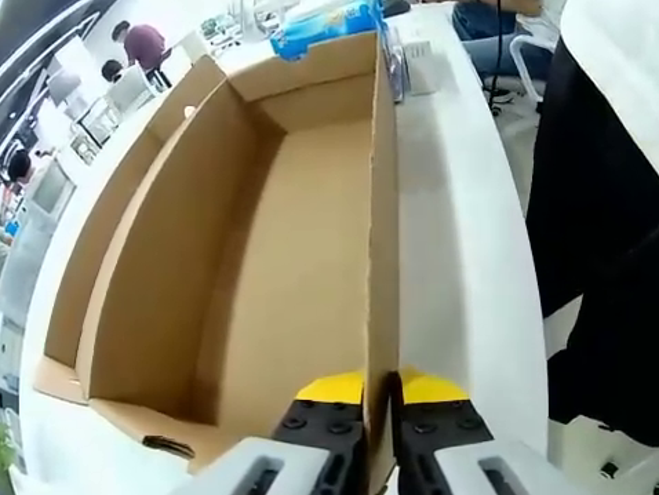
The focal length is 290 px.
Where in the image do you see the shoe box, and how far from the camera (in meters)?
[265, 254], 0.221 meters

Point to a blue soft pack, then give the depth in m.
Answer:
(327, 22), 0.205 m

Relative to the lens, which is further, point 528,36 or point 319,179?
point 528,36

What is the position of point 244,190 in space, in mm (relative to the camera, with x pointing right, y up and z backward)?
(-82, 53, -269)

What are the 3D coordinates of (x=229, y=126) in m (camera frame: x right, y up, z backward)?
(-0.099, 0.114, -0.251)

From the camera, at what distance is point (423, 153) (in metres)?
0.22

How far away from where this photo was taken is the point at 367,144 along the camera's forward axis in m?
0.24

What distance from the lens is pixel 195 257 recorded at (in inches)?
8.27

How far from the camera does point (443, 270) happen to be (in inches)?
6.71

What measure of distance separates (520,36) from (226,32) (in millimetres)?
3454

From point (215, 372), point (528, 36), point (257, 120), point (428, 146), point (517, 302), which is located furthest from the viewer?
point (528, 36)

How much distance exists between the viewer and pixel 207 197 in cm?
22.6

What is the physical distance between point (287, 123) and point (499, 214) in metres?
0.22

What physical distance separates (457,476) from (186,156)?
0.24 metres

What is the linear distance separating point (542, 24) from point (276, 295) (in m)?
1.25

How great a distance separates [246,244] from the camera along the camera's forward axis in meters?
0.23

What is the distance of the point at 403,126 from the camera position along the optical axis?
0.25m

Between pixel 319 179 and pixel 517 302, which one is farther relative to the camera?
pixel 319 179

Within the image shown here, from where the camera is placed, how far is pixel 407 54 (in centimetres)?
23.3

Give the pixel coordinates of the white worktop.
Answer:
[465,268]
